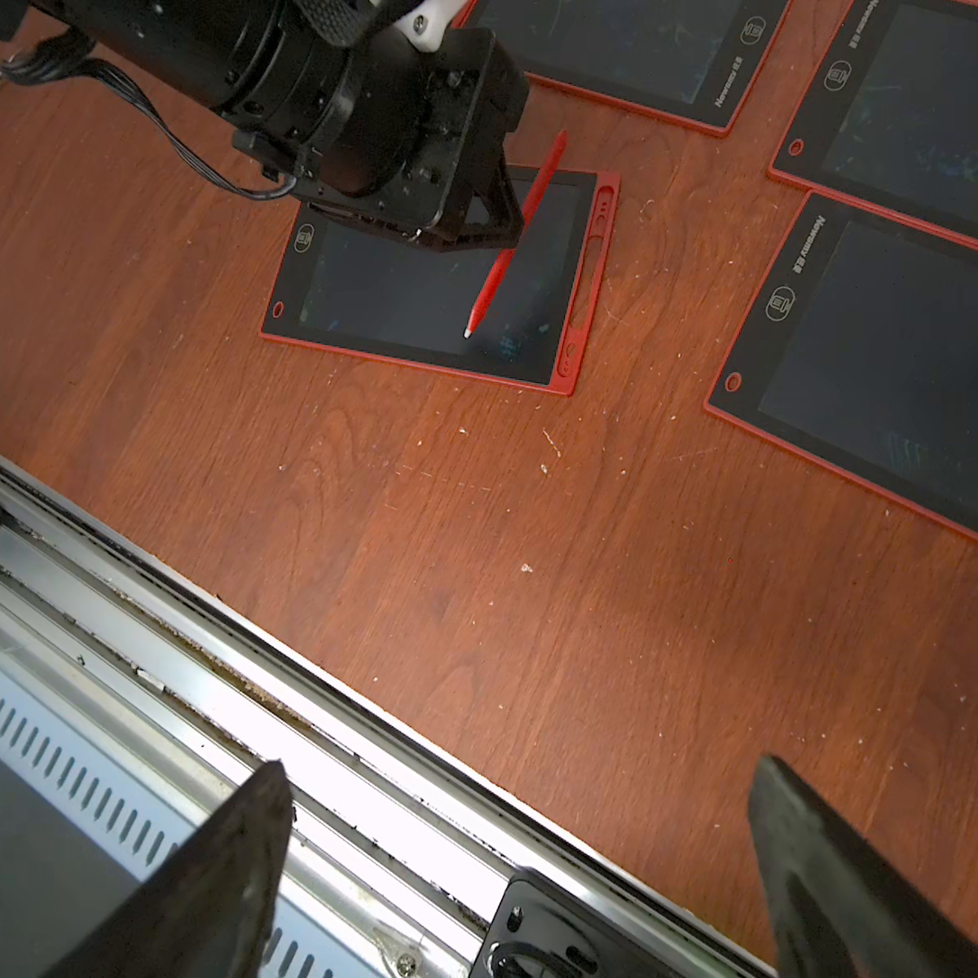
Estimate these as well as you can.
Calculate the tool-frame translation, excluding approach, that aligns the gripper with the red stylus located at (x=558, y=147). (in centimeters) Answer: Right 1.4cm, up 11.1cm
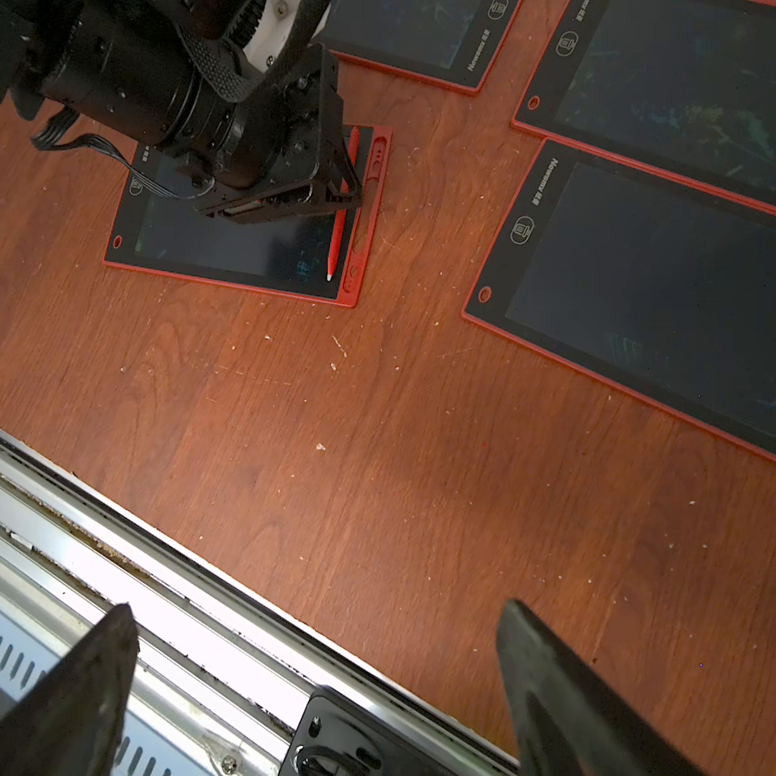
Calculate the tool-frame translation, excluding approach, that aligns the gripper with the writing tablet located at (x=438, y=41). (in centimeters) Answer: Right 8.5cm, up 16.0cm
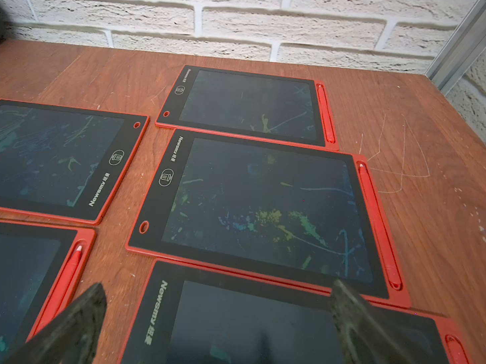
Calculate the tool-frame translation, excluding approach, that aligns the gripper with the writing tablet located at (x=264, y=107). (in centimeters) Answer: Right 5.3cm, up 2.5cm
